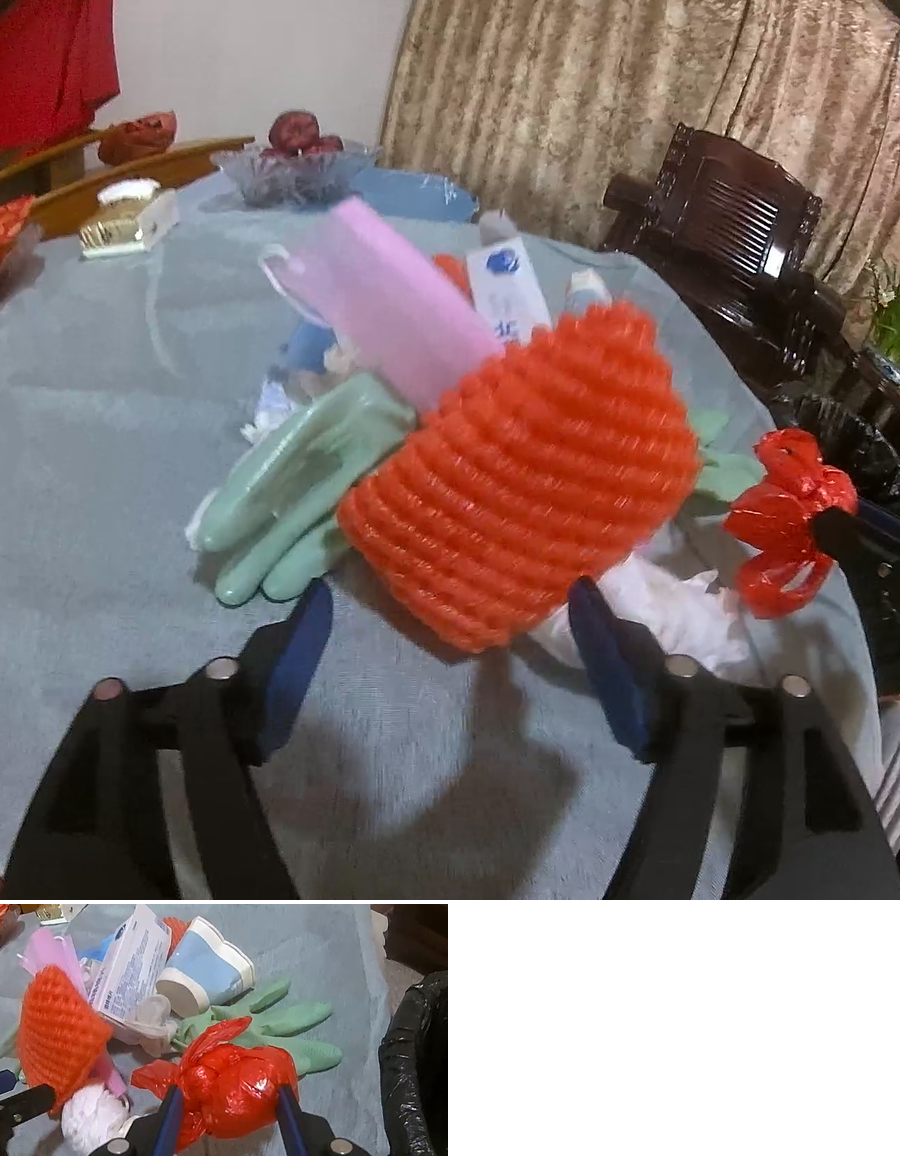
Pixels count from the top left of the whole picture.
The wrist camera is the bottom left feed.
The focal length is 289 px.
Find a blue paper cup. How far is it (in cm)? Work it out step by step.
Pixel: (206, 974)
Endpoints: (173, 951), (230, 1001)
Size in pixels = sqrt((230 - 173)**2 + (1001 - 951)**2) = 76 px
Real size ~ 6.6 cm
Distance = focal length * real size / size in pixels = 289 * 6.6 / 76 = 25.1 cm
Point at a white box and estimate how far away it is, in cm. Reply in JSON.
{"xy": [130, 968], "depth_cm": 23.4}
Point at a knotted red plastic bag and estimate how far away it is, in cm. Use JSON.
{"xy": [233, 1086], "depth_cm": 12.0}
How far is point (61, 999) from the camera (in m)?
0.15
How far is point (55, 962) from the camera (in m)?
0.21
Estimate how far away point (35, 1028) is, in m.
0.16
